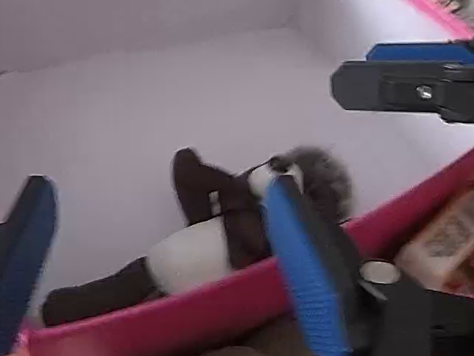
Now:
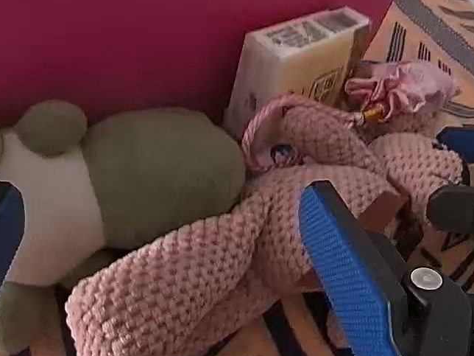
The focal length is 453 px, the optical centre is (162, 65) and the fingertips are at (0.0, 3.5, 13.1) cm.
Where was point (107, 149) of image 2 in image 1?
out of view
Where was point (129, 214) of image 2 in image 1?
out of view
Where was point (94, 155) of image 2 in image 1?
out of view
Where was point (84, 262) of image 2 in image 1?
out of view
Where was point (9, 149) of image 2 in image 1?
out of view
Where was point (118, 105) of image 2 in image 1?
[272, 313]
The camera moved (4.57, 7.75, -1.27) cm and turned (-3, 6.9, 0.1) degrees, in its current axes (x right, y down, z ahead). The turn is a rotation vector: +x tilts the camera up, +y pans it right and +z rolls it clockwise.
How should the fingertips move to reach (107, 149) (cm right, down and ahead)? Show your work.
Match in image 1: out of view, so can't triangulate
Estimated depth: about 15.4 cm
Right of the camera = (x - centre x) * depth / focal length = (107 - 162) * 15.4 / 453 = -1.9 cm
Down from the camera = (y - centre y) * depth / focal length = (149 - 65) * 15.4 / 453 = 2.9 cm
Offset = (right, down, depth) - fingertips = (-1.9, 2.9, 15.4) - (0.0, 3.5, 13.1) = (-1.9, -0.6, 2.3) cm
Would the fingertips close on that exact spot? no
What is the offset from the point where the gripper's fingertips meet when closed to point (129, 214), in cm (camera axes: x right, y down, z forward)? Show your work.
Match in image 1: out of view, so can't triangulate
Estimated depth: about 14.6 cm
Right of the camera: about -1.1 cm
Down from the camera: about 5.0 cm
Offset = (right, down, depth) - fingertips = (-1.1, 5.0, 14.6) - (0.0, 3.5, 13.1) = (-1.1, 1.5, 1.5) cm
Would the fingertips close on that exact spot? no
